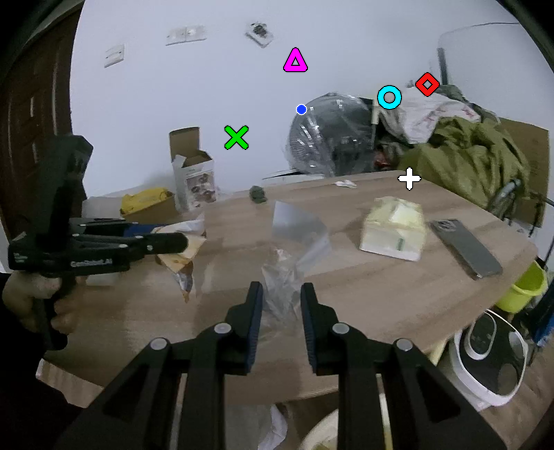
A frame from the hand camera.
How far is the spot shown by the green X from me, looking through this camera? 0.787 m
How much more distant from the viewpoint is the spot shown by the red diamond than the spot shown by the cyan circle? 0.297 m
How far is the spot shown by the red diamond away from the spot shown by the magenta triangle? 1.186 m
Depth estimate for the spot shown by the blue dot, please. 0.783 m
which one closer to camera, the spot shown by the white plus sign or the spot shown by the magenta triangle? The spot shown by the white plus sign
